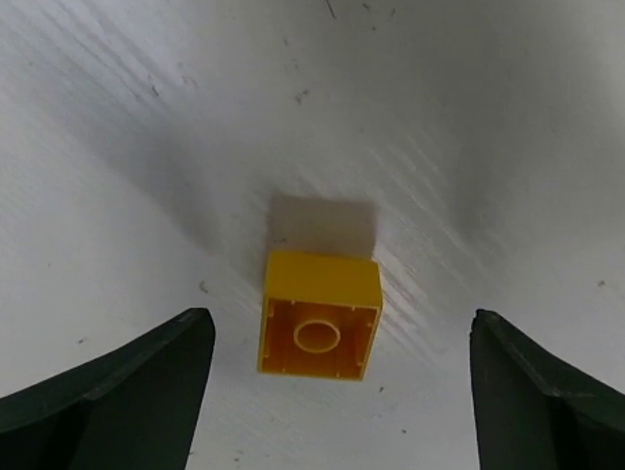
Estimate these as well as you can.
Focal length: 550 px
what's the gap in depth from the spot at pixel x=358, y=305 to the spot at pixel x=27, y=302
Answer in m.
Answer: 0.033
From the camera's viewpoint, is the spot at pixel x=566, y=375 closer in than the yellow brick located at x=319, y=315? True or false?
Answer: True
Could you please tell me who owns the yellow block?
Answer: I'm sorry, but the photo can't show who owns it.
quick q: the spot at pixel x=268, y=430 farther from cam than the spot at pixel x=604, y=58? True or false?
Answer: True
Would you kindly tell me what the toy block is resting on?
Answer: The block is resting on a whitish, scuffed surface.
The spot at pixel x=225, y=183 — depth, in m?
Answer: 0.148
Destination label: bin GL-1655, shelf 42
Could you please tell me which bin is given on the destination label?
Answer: The bin given on the label is GL-1655.
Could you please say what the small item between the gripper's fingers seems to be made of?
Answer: It appears to be made of plastic.
